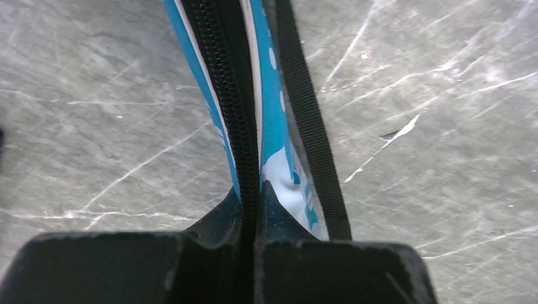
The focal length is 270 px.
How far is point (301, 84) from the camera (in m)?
0.213
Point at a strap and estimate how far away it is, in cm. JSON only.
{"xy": [299, 87], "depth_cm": 21.4}
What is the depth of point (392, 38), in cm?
19.0
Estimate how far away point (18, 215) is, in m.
0.348
